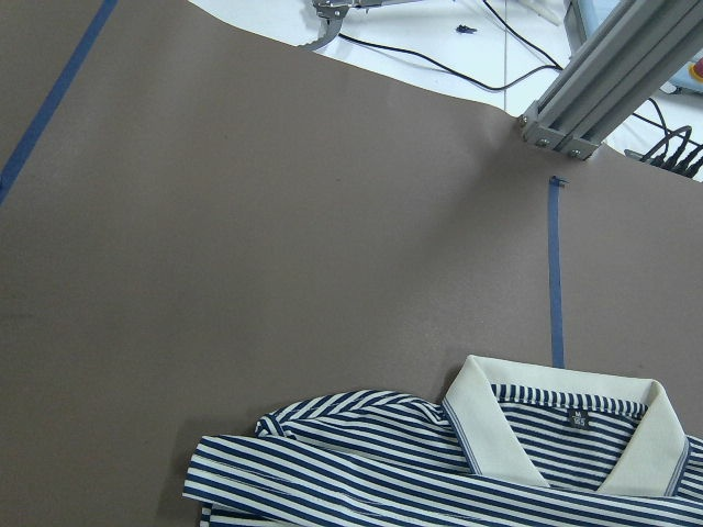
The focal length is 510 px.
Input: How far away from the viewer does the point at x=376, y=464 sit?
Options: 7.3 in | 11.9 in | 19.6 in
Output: 11.9 in
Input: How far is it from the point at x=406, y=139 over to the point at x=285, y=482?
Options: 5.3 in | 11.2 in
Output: 11.2 in
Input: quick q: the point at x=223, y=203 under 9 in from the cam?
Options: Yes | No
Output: No
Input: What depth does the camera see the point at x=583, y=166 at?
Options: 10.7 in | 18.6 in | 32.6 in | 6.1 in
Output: 18.6 in
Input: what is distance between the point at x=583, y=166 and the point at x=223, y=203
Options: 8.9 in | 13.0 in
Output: 13.0 in
